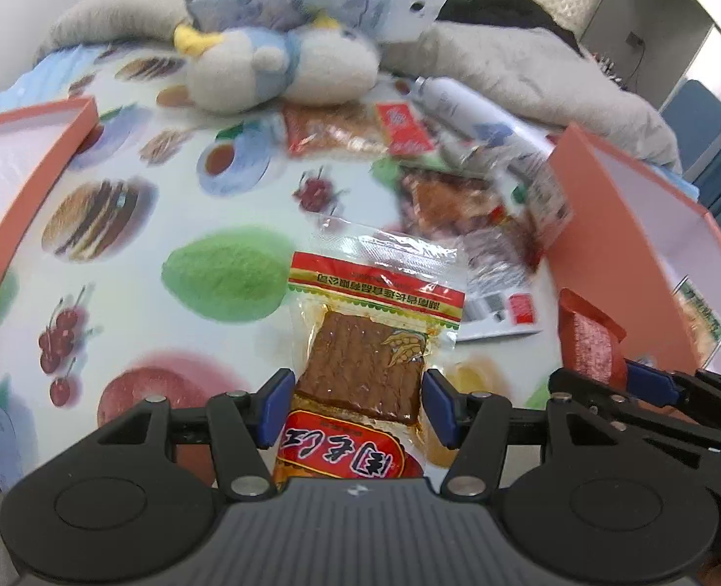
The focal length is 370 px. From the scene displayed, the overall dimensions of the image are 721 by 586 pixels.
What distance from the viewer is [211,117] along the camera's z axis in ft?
1.15

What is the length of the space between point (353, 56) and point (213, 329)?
321 millimetres

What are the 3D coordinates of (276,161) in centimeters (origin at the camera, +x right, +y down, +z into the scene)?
(-8.1, -12.7, 33.3)

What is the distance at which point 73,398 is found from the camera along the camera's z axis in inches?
6.66

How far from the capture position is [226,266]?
25.3 centimetres

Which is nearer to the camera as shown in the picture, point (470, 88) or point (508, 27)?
point (470, 88)

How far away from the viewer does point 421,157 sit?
393mm

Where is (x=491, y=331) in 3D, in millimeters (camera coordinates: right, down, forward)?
(100, 30, 270)

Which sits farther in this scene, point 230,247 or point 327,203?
point 327,203

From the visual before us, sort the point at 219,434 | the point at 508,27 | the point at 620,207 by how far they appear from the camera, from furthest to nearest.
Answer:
the point at 508,27 → the point at 620,207 → the point at 219,434

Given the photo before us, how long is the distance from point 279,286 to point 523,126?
0.38 meters

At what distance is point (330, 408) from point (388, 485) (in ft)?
0.28

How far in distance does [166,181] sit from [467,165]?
1.013 feet

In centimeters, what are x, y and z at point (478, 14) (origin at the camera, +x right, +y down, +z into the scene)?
(25.6, -60.1, 59.3)

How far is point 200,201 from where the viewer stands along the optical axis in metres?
0.28

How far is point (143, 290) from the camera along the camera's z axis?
224 millimetres

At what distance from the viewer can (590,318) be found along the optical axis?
0.590ft

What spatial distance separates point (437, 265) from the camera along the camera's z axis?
0.18 metres

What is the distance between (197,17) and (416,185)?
335 millimetres

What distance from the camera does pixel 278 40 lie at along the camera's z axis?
1.045ft

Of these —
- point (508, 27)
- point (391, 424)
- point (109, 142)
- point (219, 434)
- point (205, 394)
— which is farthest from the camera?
point (508, 27)

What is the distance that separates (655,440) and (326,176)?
1.074 feet

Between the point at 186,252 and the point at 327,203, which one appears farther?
the point at 327,203
